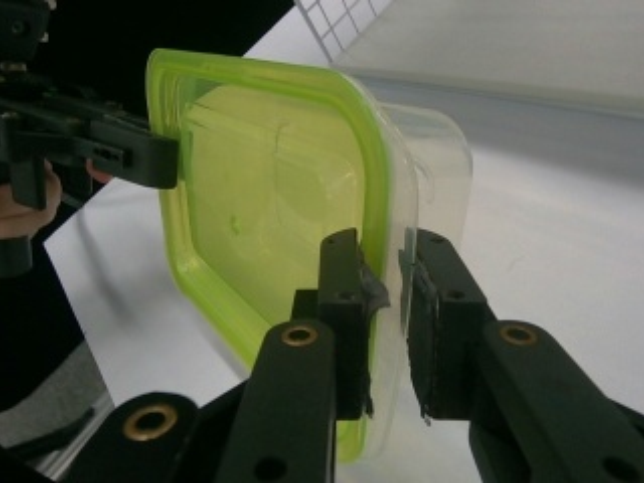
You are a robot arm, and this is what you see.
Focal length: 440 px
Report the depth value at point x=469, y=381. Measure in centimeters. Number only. 7.2
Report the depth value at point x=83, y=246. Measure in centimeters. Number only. 44.9
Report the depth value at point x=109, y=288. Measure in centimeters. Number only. 37.8
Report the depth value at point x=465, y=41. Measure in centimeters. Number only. 30.8
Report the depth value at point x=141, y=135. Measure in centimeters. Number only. 19.4
